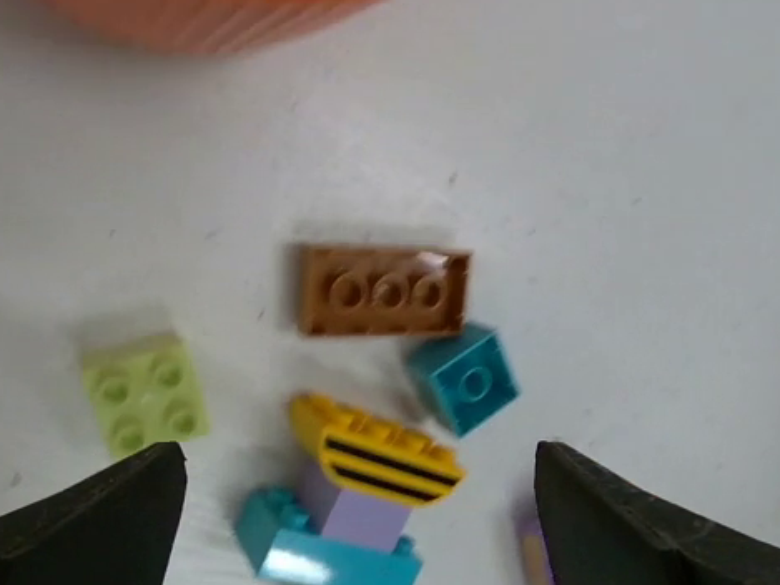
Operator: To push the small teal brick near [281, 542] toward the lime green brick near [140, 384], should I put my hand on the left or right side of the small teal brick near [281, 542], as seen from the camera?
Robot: Right.
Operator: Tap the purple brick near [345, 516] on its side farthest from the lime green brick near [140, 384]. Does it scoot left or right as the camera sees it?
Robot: Left.
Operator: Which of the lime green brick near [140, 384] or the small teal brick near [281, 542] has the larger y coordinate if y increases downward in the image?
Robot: The small teal brick.
